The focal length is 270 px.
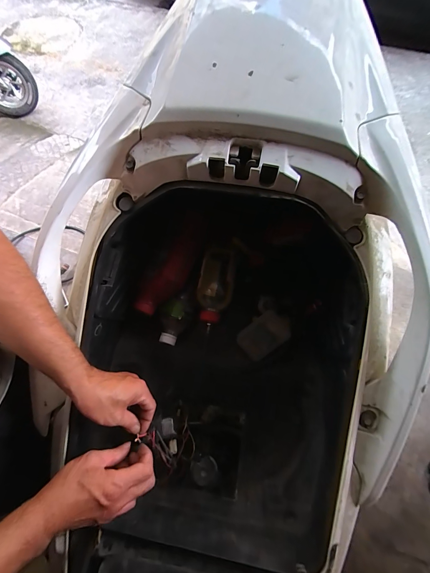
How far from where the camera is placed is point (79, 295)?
0.440m

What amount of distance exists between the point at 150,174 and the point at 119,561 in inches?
23.26

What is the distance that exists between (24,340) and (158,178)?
0.268 metres

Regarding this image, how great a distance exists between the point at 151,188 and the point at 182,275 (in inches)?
7.40

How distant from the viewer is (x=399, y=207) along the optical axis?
0.333m

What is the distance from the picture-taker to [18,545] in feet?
0.910

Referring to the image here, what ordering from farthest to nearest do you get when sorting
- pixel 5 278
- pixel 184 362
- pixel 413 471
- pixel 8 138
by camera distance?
pixel 8 138 > pixel 413 471 > pixel 184 362 > pixel 5 278

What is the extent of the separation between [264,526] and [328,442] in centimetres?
18.8

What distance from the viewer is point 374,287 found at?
393 millimetres

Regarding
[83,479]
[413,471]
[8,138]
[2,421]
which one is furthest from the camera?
[8,138]

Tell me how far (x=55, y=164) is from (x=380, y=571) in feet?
9.075

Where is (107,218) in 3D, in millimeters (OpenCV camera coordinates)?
(-159, -101, 398)

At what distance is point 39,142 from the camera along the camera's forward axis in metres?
2.118

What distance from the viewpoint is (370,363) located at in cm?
39.9

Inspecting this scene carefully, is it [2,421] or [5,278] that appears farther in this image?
[2,421]

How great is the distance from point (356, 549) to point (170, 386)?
1.156 metres

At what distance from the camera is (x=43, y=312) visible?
1.075ft

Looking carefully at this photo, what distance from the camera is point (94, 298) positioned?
41.1 centimetres

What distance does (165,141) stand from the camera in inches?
13.60

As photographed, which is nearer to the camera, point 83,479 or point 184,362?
point 83,479

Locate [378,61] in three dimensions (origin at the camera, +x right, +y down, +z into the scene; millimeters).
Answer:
(205, -281, 336)

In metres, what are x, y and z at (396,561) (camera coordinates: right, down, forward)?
(0.681, 1.032, 1.005)
